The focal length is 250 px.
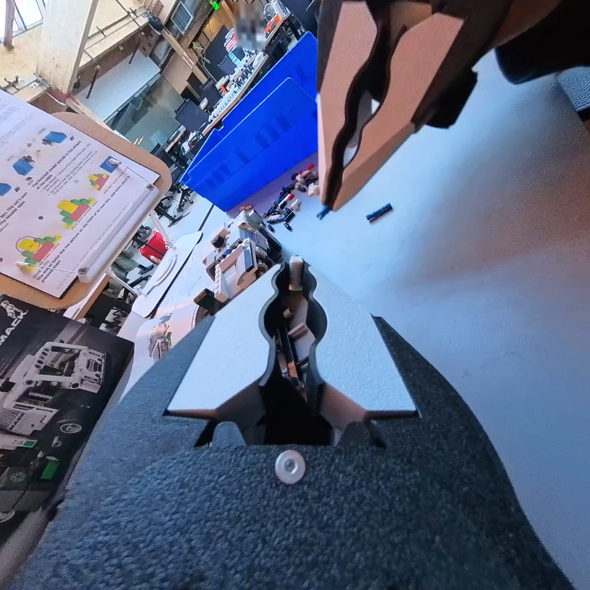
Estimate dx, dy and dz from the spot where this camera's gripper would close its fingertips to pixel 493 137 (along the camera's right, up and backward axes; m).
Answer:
(0.158, 0.111, -0.045)

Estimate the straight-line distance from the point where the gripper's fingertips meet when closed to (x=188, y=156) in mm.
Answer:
3292

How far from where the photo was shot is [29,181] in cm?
42.3

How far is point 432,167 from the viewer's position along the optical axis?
222 millimetres

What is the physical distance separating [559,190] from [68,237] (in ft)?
1.992

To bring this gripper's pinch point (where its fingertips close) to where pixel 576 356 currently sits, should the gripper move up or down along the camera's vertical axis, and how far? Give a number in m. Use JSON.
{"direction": "down", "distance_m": 0.042}

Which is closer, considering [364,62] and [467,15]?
[467,15]

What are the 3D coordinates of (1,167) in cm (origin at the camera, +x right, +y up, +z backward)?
(-49.2, 21.4, -41.5)

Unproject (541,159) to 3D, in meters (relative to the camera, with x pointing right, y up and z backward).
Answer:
(0.163, 0.090, -0.164)

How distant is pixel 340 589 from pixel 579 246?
18.1cm

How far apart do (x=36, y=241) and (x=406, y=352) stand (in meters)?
0.572

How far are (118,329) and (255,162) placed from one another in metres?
3.478

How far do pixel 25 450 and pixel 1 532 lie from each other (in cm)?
8.5

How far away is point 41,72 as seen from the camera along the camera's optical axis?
4.875 meters

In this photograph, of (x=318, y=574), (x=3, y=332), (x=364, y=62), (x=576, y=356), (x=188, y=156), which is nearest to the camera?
(x=318, y=574)

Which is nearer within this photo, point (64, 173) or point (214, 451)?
point (214, 451)

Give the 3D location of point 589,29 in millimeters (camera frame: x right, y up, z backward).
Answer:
(175, 157, -147)

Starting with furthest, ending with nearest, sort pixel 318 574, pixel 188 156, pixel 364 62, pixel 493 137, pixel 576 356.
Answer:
pixel 188 156, pixel 493 137, pixel 364 62, pixel 576 356, pixel 318 574

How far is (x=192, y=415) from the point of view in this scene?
0.207 feet

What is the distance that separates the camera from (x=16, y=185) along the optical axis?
0.415 meters

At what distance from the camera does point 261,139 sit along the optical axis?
0.392 meters

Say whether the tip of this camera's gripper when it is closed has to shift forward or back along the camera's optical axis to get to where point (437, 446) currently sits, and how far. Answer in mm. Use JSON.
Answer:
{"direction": "back", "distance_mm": 96}

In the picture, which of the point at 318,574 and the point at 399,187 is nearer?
the point at 318,574

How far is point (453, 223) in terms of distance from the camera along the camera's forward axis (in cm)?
18.1

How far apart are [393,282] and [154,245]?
4328mm

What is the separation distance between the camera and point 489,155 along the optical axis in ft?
0.628

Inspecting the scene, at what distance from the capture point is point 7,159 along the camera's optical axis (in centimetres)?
42.1
